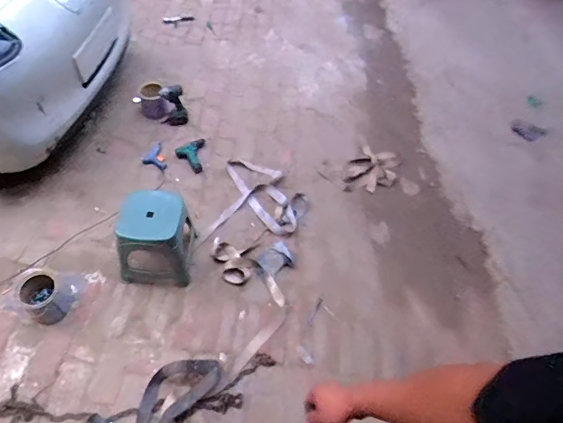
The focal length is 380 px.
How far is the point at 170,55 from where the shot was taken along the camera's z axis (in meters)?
2.29

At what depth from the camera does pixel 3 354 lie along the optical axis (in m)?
1.37

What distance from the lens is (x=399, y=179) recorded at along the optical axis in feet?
6.92

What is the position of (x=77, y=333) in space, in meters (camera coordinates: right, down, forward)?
(-0.818, 0.491, 1.493)

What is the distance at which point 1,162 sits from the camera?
59.76 inches

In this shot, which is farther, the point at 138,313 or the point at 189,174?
the point at 189,174

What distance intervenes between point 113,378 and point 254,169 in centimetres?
114.9

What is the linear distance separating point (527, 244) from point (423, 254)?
0.53 metres

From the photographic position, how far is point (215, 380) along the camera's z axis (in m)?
1.43

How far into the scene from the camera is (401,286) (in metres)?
1.77

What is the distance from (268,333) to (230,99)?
4.456 ft

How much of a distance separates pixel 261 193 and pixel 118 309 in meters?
0.85

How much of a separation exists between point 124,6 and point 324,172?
4.799 feet

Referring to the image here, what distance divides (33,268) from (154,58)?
137.9 centimetres

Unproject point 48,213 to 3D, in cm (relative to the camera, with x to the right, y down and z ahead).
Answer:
(-107.9, 0.8, 170.4)

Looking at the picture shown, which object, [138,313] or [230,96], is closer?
[138,313]

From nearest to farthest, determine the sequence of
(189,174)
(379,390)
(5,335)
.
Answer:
(379,390) < (5,335) < (189,174)

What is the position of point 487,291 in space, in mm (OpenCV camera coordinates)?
(932, 362, 1837)

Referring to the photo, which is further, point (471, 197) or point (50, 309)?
point (471, 197)

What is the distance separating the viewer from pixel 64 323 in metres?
1.49

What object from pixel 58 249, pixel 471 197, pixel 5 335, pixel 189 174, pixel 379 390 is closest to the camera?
pixel 379 390

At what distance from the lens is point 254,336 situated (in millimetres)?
1567

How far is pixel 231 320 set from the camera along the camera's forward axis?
5.183 feet
